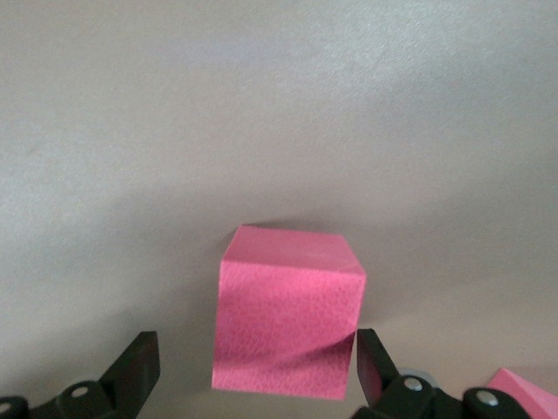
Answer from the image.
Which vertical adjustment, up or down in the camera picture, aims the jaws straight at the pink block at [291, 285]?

Up.

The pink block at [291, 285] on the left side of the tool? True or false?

False.

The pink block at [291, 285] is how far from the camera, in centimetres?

About 13.2cm.

